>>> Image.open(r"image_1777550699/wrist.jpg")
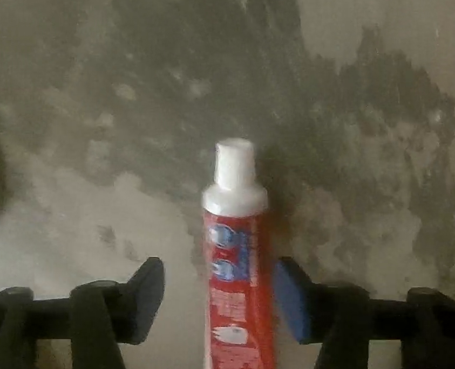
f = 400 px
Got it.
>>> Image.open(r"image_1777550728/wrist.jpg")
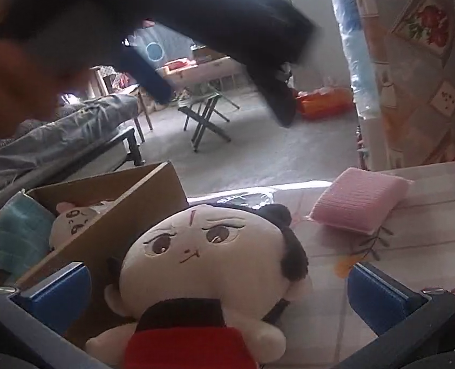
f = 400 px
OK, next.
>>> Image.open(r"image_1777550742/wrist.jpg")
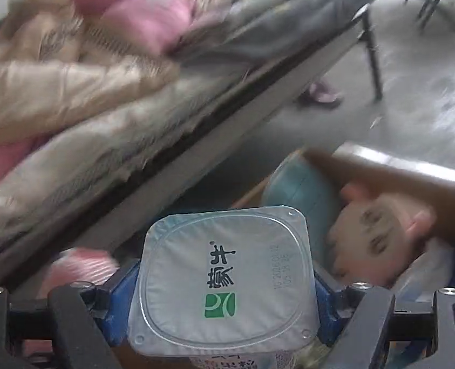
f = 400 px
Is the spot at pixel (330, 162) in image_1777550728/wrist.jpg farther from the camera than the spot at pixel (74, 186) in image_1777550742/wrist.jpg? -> Yes.
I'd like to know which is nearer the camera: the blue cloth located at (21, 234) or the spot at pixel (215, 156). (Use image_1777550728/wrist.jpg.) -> The blue cloth located at (21, 234).
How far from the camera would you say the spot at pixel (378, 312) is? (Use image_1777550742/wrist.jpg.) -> 82 mm.
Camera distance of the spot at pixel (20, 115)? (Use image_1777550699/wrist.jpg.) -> 163 mm.
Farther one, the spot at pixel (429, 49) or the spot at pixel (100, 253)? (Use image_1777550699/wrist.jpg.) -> The spot at pixel (100, 253).
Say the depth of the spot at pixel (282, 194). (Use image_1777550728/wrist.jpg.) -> 530 mm.
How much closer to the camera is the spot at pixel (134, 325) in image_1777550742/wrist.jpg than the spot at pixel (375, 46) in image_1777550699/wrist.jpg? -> 27 mm.
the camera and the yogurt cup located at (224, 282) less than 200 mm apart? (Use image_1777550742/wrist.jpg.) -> Yes.
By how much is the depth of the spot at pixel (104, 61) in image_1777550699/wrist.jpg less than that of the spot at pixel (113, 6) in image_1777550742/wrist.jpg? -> 881 mm.
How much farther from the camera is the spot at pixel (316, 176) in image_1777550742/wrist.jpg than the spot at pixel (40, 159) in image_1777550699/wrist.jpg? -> 306 mm.
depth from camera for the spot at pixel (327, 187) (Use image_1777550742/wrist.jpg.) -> 474 mm.
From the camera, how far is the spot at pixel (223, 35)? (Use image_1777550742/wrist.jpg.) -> 929 mm.
